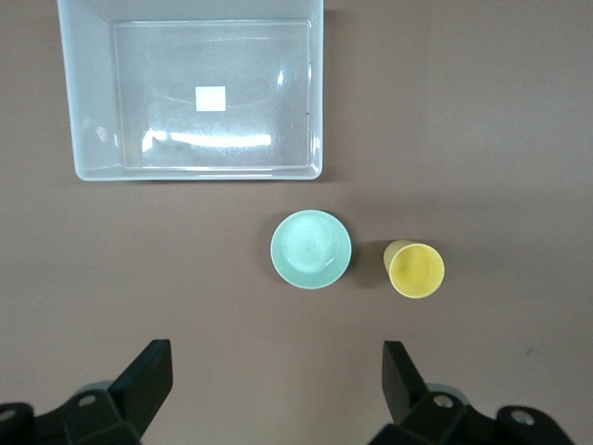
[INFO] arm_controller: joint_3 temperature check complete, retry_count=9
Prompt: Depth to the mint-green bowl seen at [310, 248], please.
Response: 573 mm

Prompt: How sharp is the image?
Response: Fairly clear, slightly soft

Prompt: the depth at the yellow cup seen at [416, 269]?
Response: 538 mm

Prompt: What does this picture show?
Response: A clear plastic bin, a mint-green bowl and a yellow cup sit on a plain brownish surface, with two black gripper parts at the bottom edge.

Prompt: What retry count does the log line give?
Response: The log line gives a retry count of 9.

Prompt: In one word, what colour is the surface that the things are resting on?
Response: Brown

